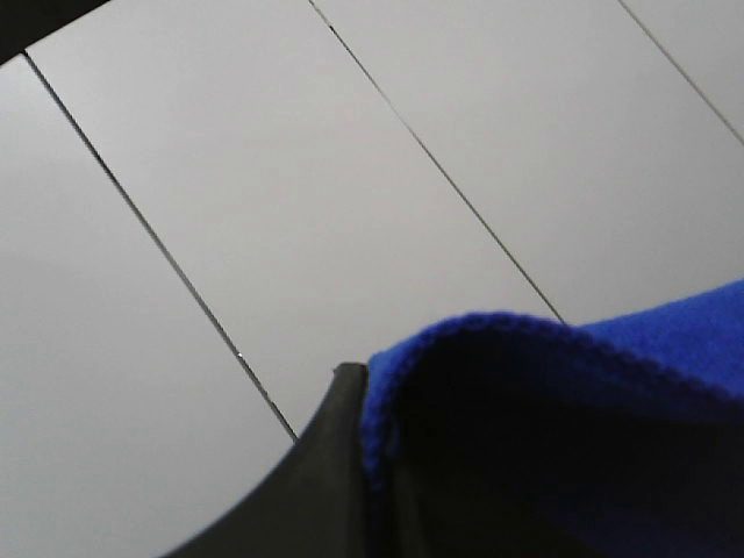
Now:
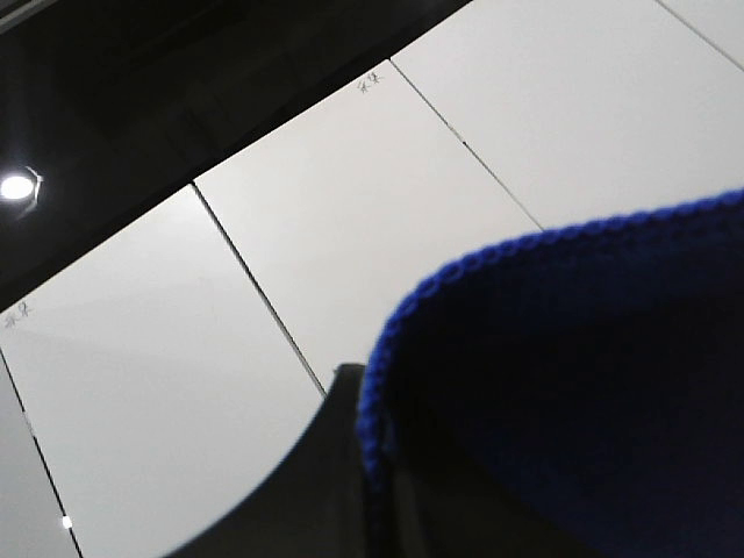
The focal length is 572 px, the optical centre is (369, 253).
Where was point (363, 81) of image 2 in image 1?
out of view
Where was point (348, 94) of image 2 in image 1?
out of view
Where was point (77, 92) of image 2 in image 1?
out of view
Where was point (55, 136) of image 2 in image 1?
out of view
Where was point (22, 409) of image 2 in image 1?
out of view
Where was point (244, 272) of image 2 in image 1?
[93, 159]
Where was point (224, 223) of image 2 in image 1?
[68, 105]
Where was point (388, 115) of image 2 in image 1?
out of view
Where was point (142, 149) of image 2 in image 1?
out of view
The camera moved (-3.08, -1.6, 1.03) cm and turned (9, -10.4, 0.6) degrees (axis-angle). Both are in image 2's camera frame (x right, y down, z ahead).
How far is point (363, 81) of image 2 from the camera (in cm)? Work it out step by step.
Match in image 1: out of view, so can't triangulate
Depth by eye ≈ 64.4 cm
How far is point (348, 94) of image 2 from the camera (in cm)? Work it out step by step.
Match in image 1: out of view, so can't triangulate
Depth by eye ≈ 64.0 cm
